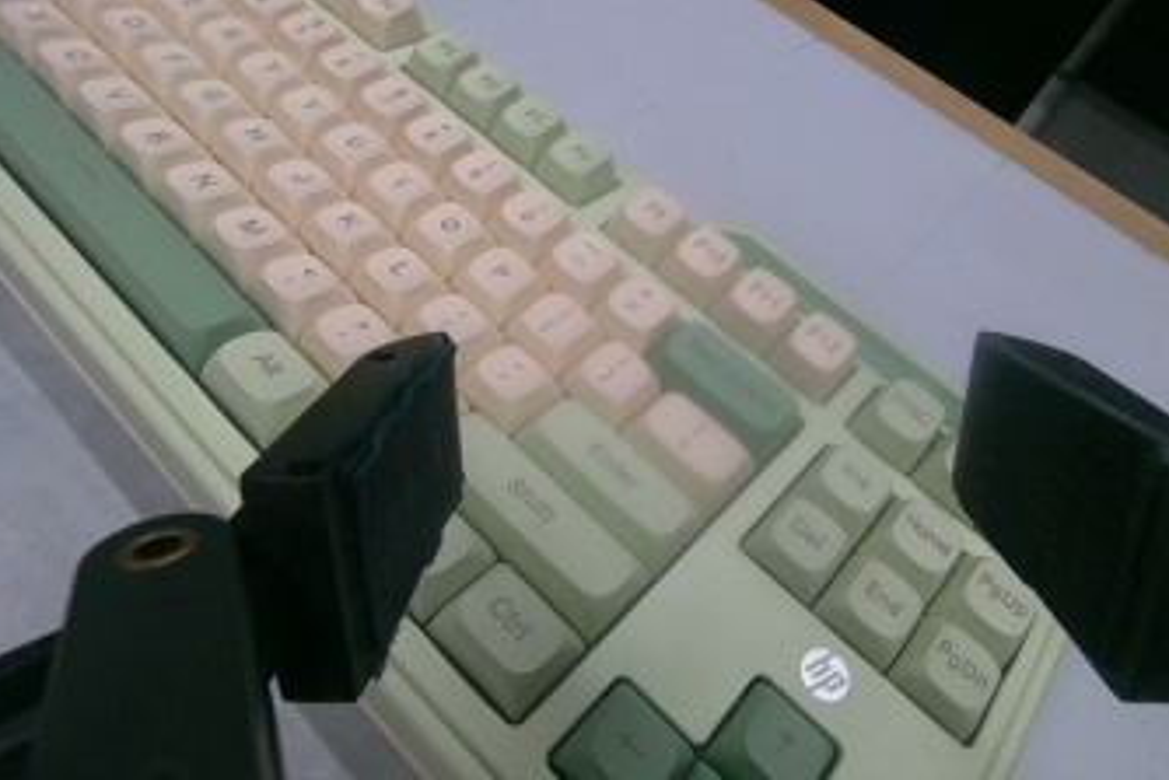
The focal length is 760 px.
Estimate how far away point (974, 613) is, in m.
0.156
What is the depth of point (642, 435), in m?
0.166
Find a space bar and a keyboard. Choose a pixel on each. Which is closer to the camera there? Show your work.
Space bar: at (173, 288), depth ≈ 15.7 cm
Keyboard: at (260, 183), depth ≈ 18.4 cm
Compare the depths: 15.7 < 18.4
Answer: space bar
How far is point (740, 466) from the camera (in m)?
0.165
